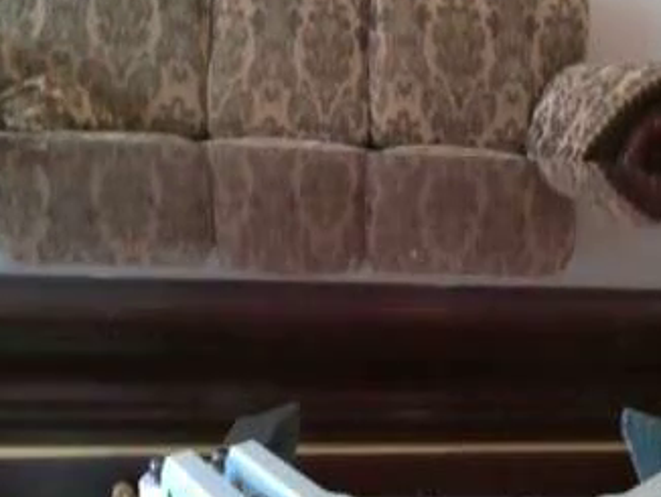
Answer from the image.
Operator: So how far away from us is the spot at pixel x=538, y=122 in this picture? Answer in cm.
Robot: 208.4 cm.
Operator: How much more distant than the spot at pixel x=219, y=394 is the spot at pixel x=71, y=214? Answer in cm.
Robot: 14.8 cm.
Operator: Calculate the distance from the spot at pixel x=71, y=214 to the spot at pixel x=493, y=327. Answer in cm.
Robot: 40.7 cm.
Operator: Can you tell how far the spot at pixel x=169, y=25 is from the camera? Answer in cm.
Robot: 224.2 cm.
Operator: Which object has the greater depth, the spot at pixel x=493, y=327 or the spot at pixel x=280, y=218?
Robot: The spot at pixel x=280, y=218.
Operator: depth of the spot at pixel x=43, y=69
Answer in cm.
Robot: 200.6 cm.
Operator: How far is the spot at pixel x=219, y=394 to the spot at pixel x=43, y=69? Answer in cm.
Robot: 173.6 cm.
